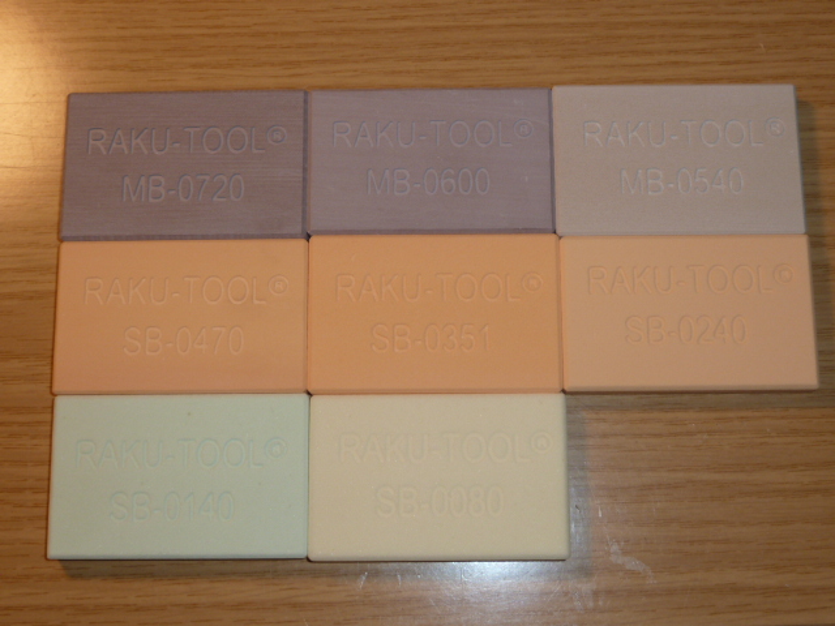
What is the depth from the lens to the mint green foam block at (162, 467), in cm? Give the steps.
Edges: (50, 477), (307, 477)
Real size across the view ≈ 8.2 cm
Size in the image = 307 - 50 = 257 px
Focal length ≈ 1250 px
Distance from the camera = focal length × real size / size in the image = 1250 × 8.2 / 257 = 39.9 cm
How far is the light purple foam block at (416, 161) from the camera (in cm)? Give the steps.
Edges: (308, 163), (552, 160)
Real size across the view ≈ 8.2 cm
Size in the image = √((552 - 308)² + (163 - 160)²) = 244 px
Distance from the camera = focal length × real size / size in the image = 1250 × 8.2 / 244 = 42.0 cm
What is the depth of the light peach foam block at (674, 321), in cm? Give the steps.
Edges: (562, 315), (814, 311)
Real size across the view ≈ 8.2 cm
Size in the image = √((814 - 562)² + (315 - 311)²) = 252 px
Distance from the camera = focal length × real size / size in the image = 1250 × 8.2 / 252 = 40.7 cm
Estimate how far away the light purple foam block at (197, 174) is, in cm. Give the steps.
Edges: (62, 170), (304, 167)
Real size across the view ≈ 8.2 cm
Size in the image = √((304 - 62)² + (170 - 167)²) = 242 px
Distance from the camera = focal length × real size / size in the image = 1250 × 8.2 / 242 = 42.4 cm
